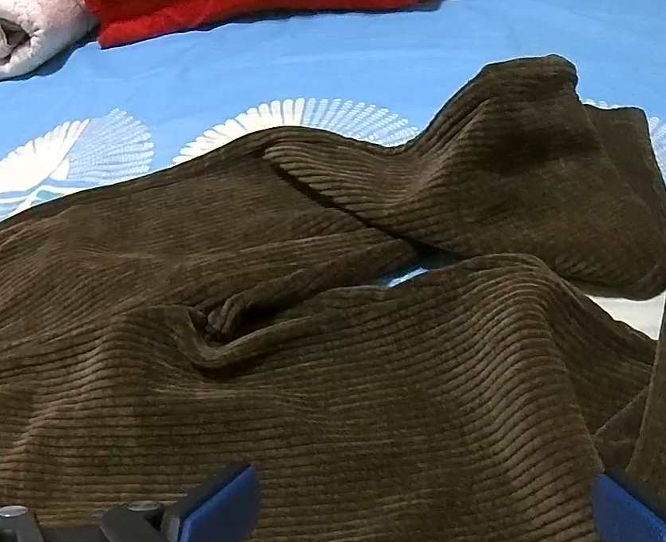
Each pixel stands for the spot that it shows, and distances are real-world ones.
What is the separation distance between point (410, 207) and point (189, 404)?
0.686 ft

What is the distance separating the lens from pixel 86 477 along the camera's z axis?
0.35 metres

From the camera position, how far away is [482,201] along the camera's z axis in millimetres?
433

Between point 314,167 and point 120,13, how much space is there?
0.60 m

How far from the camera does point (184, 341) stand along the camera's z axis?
1.301 ft

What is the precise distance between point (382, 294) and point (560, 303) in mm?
118

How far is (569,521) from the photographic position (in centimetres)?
27.3

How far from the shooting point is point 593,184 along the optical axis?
0.47 metres

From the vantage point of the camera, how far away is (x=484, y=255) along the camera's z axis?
39.3 cm

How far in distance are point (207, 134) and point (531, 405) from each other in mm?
471

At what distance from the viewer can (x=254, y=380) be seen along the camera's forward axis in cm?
39.0

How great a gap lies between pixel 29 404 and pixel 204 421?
0.15m

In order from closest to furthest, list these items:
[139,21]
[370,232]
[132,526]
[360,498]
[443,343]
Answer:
[132,526] → [360,498] → [443,343] → [370,232] → [139,21]

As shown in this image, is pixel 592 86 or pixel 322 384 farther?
pixel 592 86

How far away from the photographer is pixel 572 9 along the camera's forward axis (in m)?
0.82

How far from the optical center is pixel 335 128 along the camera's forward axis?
2.015 ft

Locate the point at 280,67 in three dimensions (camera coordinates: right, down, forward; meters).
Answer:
(-0.073, -0.262, 0.741)

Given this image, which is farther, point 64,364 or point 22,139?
point 22,139

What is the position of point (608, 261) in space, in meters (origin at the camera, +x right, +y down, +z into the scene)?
(0.201, -0.010, 0.407)

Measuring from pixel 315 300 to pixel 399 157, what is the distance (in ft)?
0.50

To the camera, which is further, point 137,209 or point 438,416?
point 137,209

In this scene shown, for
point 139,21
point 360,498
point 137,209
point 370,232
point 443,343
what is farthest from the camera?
point 139,21

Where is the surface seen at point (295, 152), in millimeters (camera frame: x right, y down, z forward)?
(-35, -107, 534)
